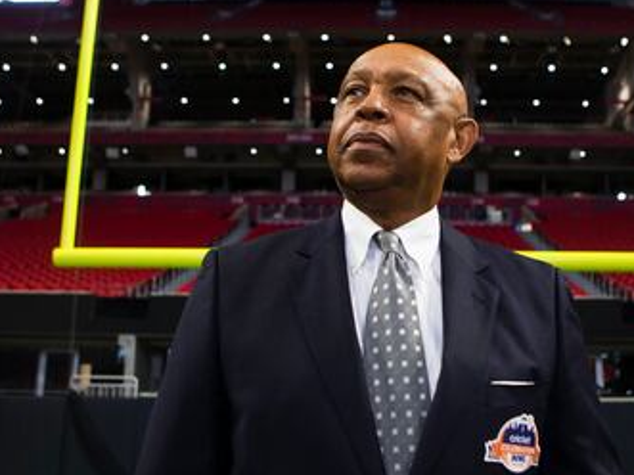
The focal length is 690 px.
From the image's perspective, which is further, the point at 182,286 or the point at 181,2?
the point at 181,2

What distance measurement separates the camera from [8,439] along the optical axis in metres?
7.68

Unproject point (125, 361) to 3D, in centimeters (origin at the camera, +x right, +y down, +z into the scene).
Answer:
(-359, 233, 1352)

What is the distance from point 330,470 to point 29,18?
22.6 meters

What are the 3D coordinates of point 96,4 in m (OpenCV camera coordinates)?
(-0.98, -1.05, 3.17)

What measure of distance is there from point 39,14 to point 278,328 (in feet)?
73.1

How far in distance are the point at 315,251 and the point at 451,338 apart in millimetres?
362

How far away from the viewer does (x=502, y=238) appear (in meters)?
16.5

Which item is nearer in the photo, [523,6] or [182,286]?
[182,286]

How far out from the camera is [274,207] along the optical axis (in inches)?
790

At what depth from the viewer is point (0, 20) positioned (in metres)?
21.2

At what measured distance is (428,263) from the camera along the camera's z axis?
1548 mm

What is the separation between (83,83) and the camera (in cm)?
311

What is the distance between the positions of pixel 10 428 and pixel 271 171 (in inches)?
612

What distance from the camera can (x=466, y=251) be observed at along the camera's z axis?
1580 mm

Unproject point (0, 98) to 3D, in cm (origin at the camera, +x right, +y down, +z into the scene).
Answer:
(-1059, -470, 2419)

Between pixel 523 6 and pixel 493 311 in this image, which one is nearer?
pixel 493 311

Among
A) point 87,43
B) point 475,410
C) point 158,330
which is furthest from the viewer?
point 158,330

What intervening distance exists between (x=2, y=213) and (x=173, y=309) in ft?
33.1

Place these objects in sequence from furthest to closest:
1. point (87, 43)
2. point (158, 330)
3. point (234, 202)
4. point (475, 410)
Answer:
point (234, 202), point (158, 330), point (87, 43), point (475, 410)

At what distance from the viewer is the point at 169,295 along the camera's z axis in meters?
13.3

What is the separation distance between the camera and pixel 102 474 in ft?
23.9

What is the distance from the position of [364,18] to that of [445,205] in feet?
21.4
